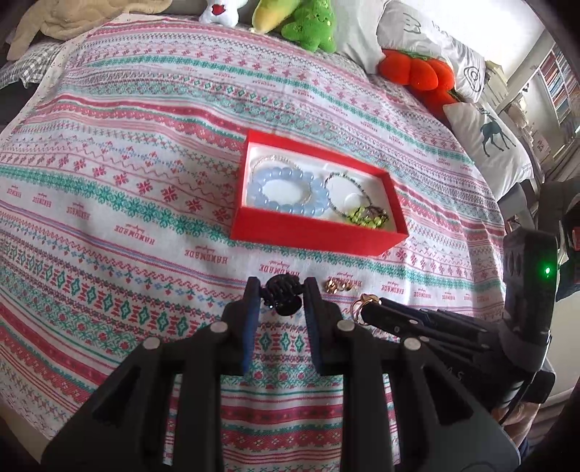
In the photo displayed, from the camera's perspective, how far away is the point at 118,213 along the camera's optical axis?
16.3cm

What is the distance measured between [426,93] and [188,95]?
0.81 meters

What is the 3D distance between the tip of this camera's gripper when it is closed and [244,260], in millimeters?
71

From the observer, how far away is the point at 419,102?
61.9 cm

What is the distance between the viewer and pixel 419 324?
12.1 centimetres

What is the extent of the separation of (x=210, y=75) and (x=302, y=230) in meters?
0.30

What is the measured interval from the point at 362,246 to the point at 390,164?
203 millimetres

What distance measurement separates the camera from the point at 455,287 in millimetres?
276

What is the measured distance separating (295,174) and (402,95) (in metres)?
0.64

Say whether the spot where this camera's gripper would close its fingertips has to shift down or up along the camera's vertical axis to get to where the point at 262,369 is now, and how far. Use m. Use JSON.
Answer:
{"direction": "down", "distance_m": 0.077}

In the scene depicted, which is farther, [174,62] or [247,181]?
[174,62]

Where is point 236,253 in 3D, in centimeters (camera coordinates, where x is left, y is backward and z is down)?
(3.9, -19.4, 2.2)

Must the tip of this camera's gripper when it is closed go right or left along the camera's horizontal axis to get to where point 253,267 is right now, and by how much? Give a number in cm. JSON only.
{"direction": "left", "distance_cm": 2.4}

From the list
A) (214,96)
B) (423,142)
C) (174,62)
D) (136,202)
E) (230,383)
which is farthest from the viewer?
(423,142)

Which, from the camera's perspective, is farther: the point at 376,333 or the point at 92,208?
the point at 376,333

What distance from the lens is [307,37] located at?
0.43 m

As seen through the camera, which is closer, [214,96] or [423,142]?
[214,96]

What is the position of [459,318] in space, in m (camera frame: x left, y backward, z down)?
(-0.155, -0.135, 0.078)

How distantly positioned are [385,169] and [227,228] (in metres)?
0.27

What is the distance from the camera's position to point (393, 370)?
0.199 ft

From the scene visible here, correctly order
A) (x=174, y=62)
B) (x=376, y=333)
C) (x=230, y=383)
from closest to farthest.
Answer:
(x=230, y=383), (x=376, y=333), (x=174, y=62)

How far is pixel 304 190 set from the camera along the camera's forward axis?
0.21m

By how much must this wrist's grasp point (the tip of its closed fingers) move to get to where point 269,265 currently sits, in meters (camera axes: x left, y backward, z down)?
(0.010, -0.071, -0.001)

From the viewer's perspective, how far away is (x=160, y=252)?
0.557ft

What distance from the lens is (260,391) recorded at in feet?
0.46

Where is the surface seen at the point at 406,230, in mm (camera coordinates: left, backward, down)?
(-134, -210, 2)

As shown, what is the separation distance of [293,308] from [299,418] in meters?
0.12
